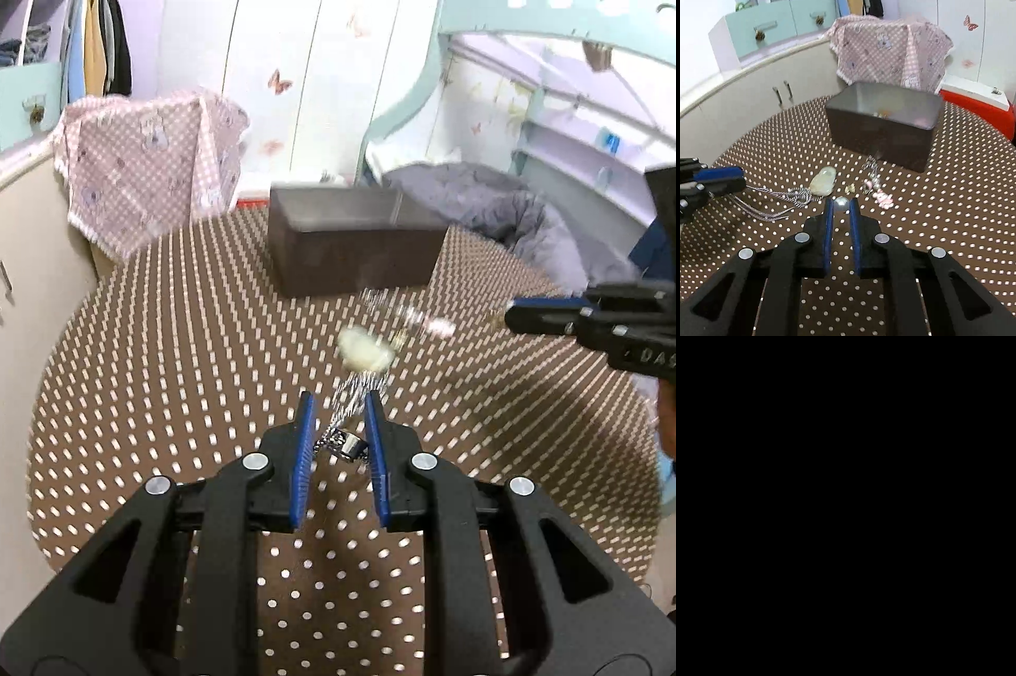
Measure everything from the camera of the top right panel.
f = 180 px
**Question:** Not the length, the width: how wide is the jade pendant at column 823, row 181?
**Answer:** It's about 1.1 inches across.

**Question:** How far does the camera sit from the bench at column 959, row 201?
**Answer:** Estimated at 6.8 inches.

